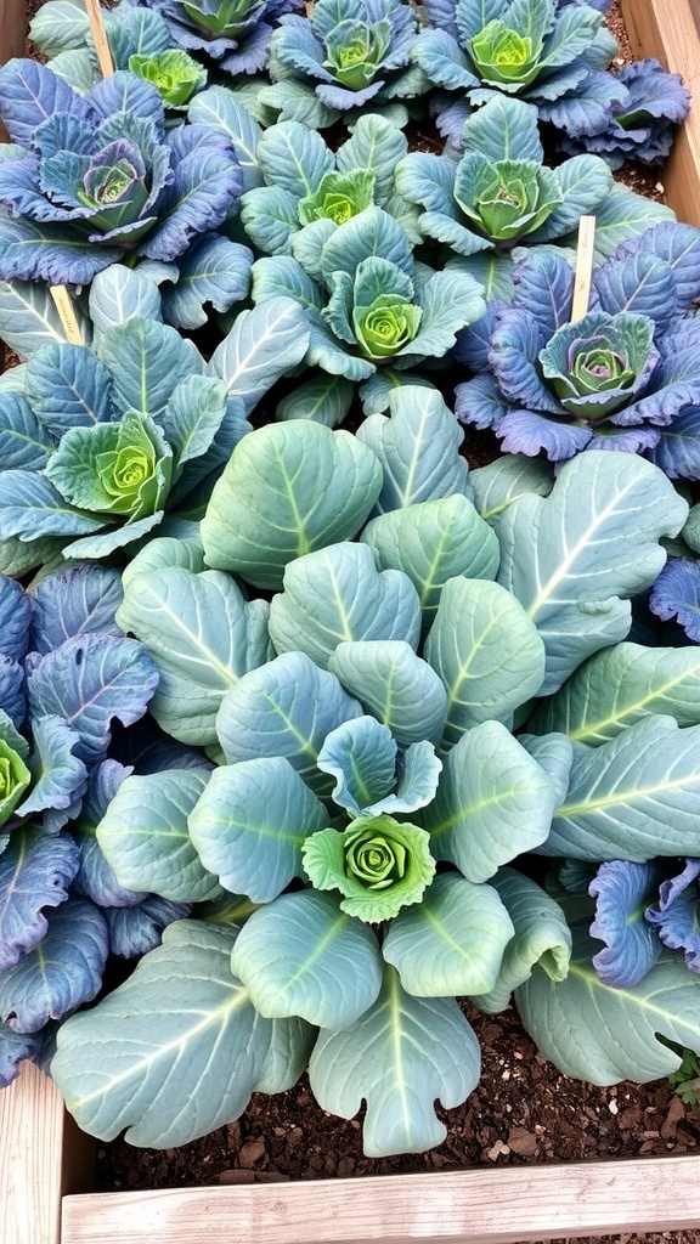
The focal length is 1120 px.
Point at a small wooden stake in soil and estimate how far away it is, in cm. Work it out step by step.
Location: (583, 267)
Edge pixels: (574, 322), (588, 216)
Span in pixels = √((588 − 574)² + (322 − 216)²) = 107 px
Actual span ≈ 13.8 cm
Depth = focal length × actual span ÷ span in pixels = 1120 × 13.8 ÷ 107 = 144.4 cm
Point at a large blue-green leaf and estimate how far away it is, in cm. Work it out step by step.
Location: (176, 1045)
Edge pixels: (66, 1100), (300, 1021)
Span in pixels = √((300 − 66)² + (1100 − 1021)²) = 247 px
Actual span ≈ 24.1 cm
Depth = focal length × actual span ÷ span in pixels = 1120 × 24.1 ÷ 247 = 109.3 cm
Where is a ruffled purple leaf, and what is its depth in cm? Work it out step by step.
Location: (94, 688)
Edge pixels: (32, 711), (153, 666)
Span in pixels = √((153 − 32)² + (711 − 666)²) = 129 px
Actual span ≈ 13.7 cm
Depth = focal length × actual span ÷ span in pixels = 1120 × 13.7 ÷ 129 = 118.9 cm
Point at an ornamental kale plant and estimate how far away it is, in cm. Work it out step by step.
Location: (370, 298)
Edge pixels: (253, 270), (478, 317)
Span in pixels = √((478 − 253)² + (317 − 270)²) = 230 px
Actual span ≈ 30.5 cm
Depth = focal length × actual span ÷ span in pixels = 1120 × 30.5 ÷ 230 = 148.5 cm
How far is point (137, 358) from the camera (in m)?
1.362
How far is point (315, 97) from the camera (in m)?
1.756
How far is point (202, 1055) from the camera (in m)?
1.081
